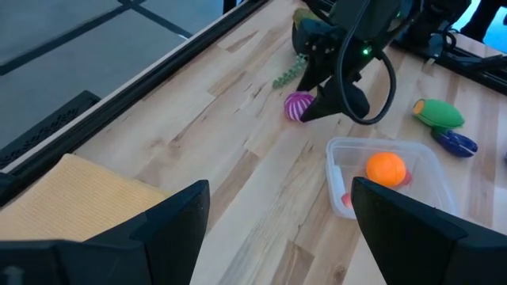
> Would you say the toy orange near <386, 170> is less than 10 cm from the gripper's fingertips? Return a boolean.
false
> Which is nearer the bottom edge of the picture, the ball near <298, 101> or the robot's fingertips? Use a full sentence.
The robot's fingertips are closer to the bottom edge than the ball near <298, 101>.
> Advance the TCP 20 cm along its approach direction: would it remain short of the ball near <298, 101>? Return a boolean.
true
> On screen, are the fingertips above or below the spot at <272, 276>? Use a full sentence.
The fingertips appear above the spot at <272, 276> in the picture.
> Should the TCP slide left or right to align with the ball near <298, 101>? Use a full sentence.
With the gripper as reference, the ball near <298, 101> sits to the right.
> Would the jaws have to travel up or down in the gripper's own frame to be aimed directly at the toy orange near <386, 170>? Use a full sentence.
To aim directly at the toy orange near <386, 170>, the end effector must shift, in its own frame, down.
